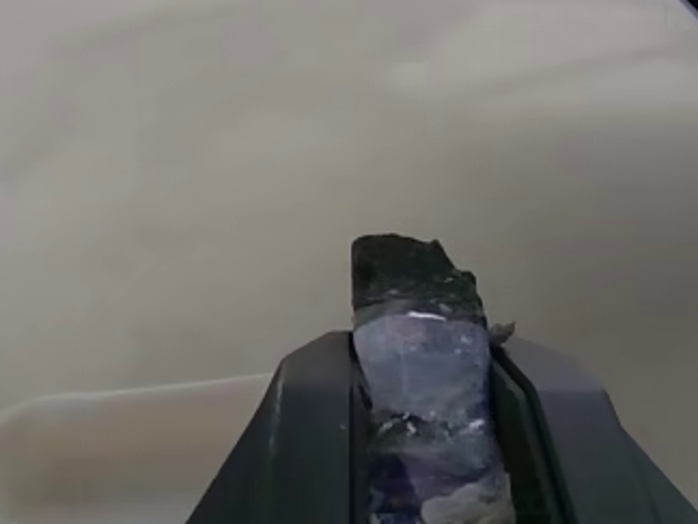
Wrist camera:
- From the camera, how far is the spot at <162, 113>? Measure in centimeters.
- ~24.8 centimeters
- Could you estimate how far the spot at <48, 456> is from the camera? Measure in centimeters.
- ~14.1 centimeters
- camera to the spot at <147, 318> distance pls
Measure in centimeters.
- ~17.7 centimeters
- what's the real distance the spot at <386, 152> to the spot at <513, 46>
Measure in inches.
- ~2.9 inches
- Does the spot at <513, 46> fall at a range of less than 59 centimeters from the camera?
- yes
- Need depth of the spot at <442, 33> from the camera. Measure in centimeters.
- ~27.9 centimeters
